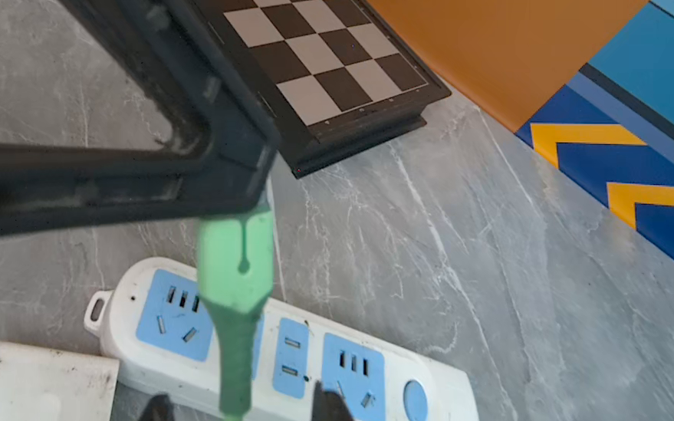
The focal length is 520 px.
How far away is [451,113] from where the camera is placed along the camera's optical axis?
19.46 inches

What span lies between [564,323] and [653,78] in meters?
0.218

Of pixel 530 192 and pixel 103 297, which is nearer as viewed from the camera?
pixel 103 297

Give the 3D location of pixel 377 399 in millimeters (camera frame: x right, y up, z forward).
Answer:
(16, -82, 270)

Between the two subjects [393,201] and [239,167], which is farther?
[393,201]

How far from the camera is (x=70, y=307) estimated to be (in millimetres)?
245

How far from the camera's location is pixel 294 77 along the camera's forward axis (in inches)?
14.03

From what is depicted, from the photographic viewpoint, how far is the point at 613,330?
432 mm

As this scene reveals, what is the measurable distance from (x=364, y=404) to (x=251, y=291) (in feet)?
0.610

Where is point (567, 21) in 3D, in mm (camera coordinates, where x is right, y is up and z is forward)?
(198, 159, 479)

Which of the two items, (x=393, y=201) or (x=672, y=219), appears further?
(x=672, y=219)

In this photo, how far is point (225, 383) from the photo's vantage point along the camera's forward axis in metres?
0.101

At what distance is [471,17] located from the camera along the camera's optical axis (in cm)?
50.8

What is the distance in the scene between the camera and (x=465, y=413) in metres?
0.290

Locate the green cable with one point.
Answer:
(235, 307)

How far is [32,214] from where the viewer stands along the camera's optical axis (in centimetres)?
6.2

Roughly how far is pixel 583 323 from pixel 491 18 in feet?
0.845

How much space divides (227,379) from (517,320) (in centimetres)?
32.2
